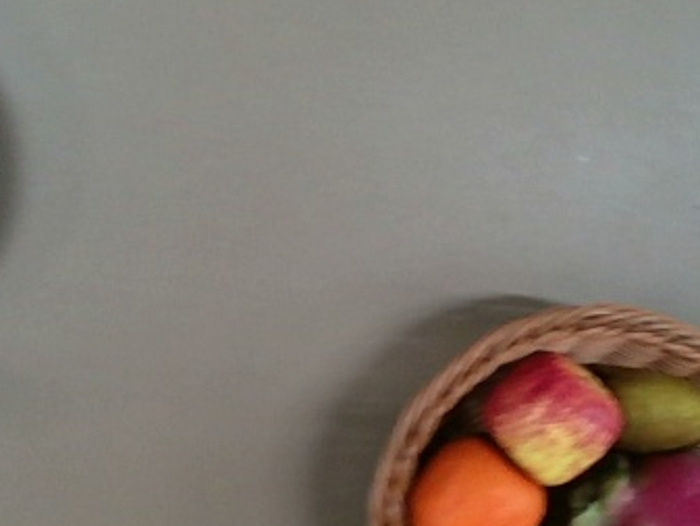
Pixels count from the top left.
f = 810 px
Measured across, the apple comes to 6.8 cm.
